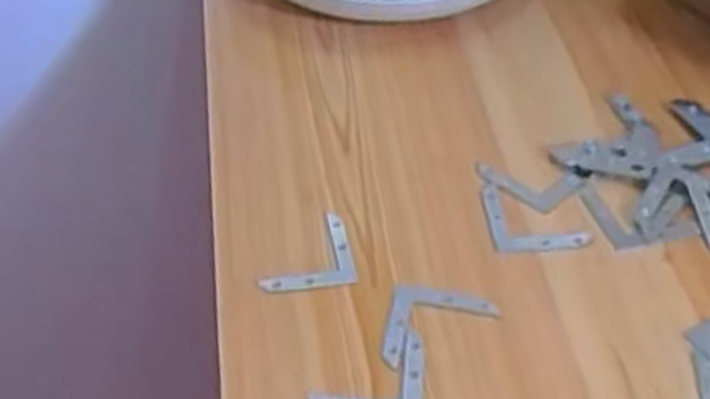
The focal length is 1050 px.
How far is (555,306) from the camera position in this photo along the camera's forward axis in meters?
0.442

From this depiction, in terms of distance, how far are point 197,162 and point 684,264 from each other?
0.701ft

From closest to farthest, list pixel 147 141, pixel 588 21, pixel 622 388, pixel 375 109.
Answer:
1. pixel 622 388
2. pixel 147 141
3. pixel 375 109
4. pixel 588 21

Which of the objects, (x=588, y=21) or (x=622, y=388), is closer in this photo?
(x=622, y=388)

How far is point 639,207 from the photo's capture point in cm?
49.1

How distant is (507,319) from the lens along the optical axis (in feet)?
1.432

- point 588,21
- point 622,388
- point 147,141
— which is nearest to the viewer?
point 622,388

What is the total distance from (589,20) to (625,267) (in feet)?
0.668

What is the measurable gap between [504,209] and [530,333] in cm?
8.1

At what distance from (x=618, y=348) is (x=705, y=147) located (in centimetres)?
14.4

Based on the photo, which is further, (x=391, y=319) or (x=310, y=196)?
(x=310, y=196)

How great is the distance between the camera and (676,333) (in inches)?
17.14

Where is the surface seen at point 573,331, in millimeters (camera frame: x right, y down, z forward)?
(87, 53, 430)

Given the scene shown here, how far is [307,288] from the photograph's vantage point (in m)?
0.449

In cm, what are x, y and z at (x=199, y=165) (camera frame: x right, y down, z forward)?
(-6.6, -1.4, 44.6)

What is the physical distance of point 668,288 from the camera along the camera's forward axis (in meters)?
0.454

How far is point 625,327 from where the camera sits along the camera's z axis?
43.4 centimetres

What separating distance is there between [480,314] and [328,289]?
0.207 ft

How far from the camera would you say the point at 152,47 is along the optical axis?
17.03 inches

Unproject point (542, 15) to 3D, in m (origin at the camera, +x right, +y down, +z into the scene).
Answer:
(0.108, -0.107, 0.620)

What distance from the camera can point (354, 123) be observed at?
1.730 feet

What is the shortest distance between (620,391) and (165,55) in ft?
0.727

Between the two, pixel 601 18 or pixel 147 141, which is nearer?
pixel 147 141
